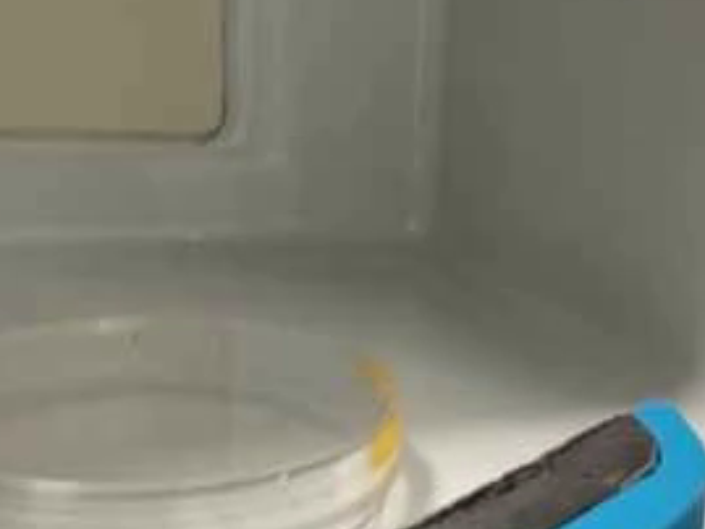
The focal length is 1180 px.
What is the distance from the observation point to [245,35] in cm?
43.2

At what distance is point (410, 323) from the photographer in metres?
0.357

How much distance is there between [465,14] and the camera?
42.4 centimetres

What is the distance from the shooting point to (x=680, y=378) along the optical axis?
0.292m

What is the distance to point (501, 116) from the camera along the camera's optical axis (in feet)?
1.315

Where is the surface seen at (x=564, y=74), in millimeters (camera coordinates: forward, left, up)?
(357, -65, 58)

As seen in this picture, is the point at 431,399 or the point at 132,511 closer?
the point at 132,511

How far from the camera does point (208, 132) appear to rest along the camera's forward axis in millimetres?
437

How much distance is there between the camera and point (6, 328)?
0.346 m

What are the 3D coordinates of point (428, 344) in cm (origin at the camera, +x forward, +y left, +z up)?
(33.6, -2.2, -2.3)

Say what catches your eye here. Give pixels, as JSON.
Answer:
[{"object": "petri dish", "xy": [134, 454]}]

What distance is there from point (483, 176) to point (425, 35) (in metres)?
0.064

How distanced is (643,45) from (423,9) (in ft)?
0.474

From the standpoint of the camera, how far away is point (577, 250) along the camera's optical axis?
0.350 meters

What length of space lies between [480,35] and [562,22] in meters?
0.058

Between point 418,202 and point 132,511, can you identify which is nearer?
point 132,511
